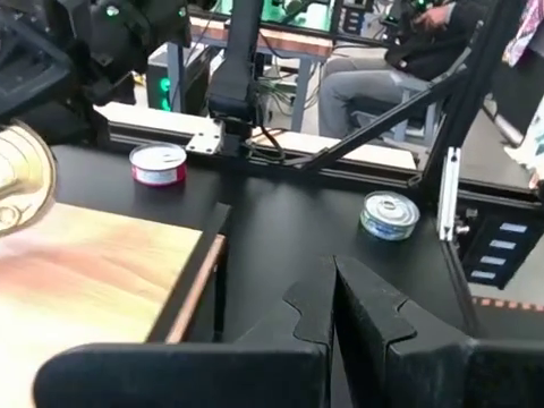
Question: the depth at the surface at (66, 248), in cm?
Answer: Maybe 29 cm.

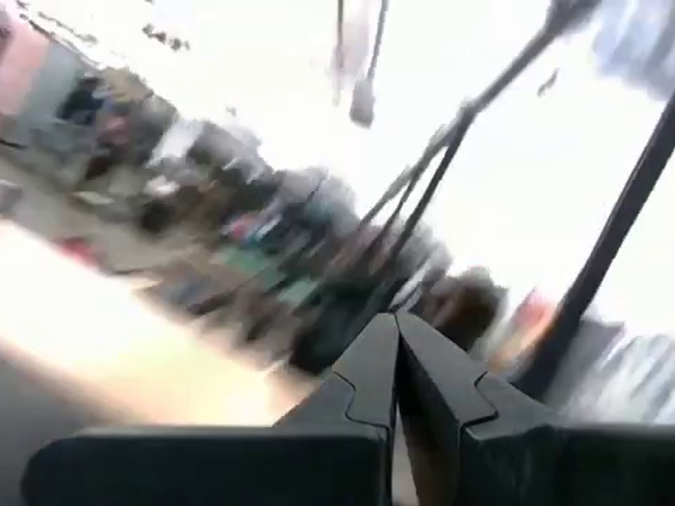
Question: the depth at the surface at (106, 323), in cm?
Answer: Maybe 35 cm.

